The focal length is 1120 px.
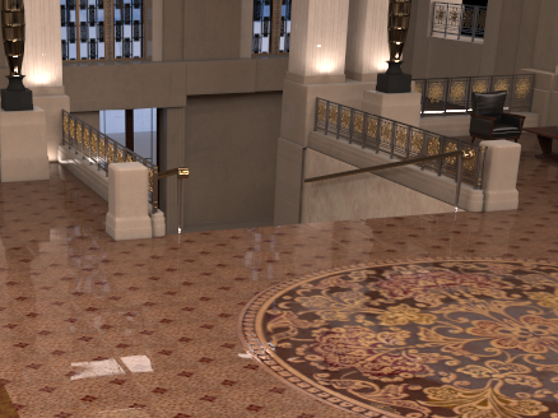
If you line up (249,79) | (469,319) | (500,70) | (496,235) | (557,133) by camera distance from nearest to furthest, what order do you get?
(469,319), (496,235), (557,133), (500,70), (249,79)

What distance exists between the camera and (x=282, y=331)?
33.1 feet

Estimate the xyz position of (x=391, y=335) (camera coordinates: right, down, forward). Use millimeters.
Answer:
(997, 1113, 10093)

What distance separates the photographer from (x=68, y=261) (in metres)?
12.1

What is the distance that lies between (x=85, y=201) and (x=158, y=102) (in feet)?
34.1

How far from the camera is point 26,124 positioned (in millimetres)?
16113

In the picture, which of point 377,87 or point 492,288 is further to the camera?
point 377,87

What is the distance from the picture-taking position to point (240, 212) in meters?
27.2

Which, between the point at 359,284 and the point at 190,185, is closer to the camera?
the point at 359,284

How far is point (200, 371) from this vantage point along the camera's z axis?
9021 mm

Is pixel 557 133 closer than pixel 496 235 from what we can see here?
No

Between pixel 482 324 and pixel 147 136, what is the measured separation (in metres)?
16.2

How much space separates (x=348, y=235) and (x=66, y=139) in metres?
5.99

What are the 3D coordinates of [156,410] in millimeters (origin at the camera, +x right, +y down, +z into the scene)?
(-891, 1464, 8181)

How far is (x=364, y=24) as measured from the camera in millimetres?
19693

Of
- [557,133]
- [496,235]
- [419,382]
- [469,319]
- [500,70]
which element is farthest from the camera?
[500,70]

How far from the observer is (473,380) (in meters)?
9.09

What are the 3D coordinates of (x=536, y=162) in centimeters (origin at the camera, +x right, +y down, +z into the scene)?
(390, -63, 1835)

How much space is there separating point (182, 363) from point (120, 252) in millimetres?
3579

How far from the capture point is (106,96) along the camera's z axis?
80.9 feet

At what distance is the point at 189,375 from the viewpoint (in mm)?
8933

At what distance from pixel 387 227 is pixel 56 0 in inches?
265

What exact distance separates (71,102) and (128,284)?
13688mm
